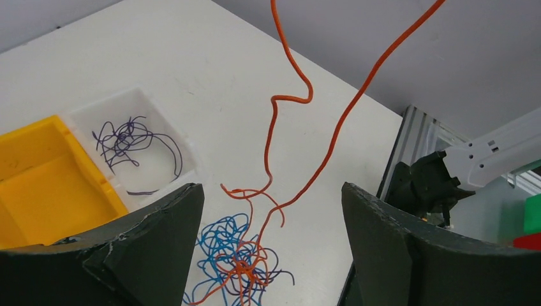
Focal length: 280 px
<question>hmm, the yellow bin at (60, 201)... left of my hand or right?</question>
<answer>Left</answer>
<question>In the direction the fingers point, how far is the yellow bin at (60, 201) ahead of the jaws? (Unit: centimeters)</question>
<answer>11.2 centimeters</answer>
